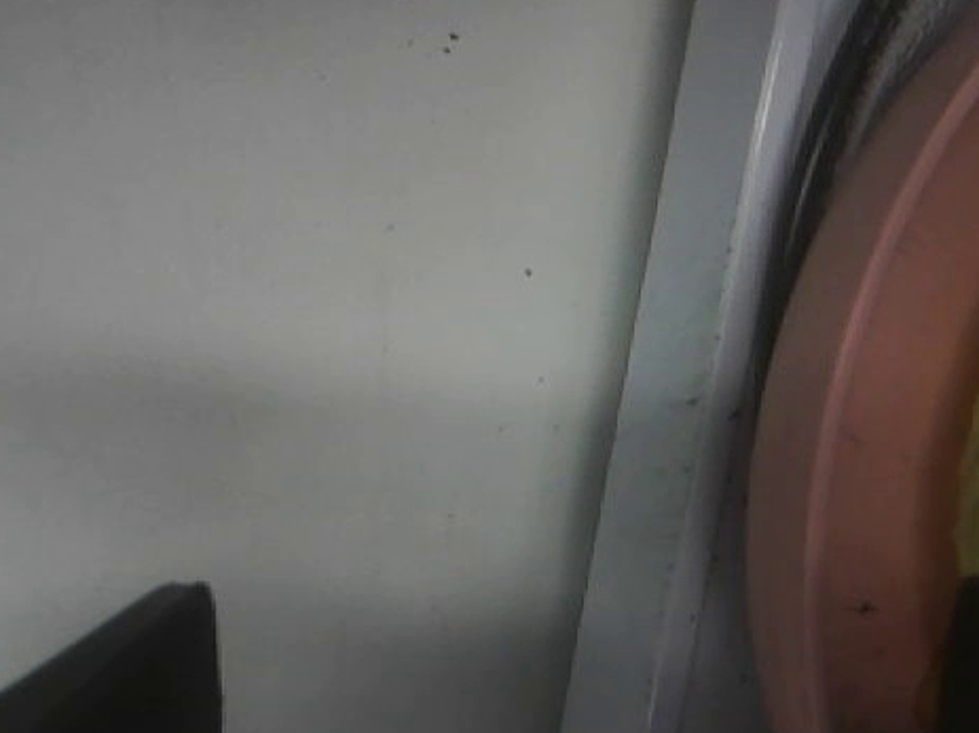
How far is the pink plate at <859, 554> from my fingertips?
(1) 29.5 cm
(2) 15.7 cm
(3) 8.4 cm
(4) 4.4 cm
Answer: (3) 8.4 cm
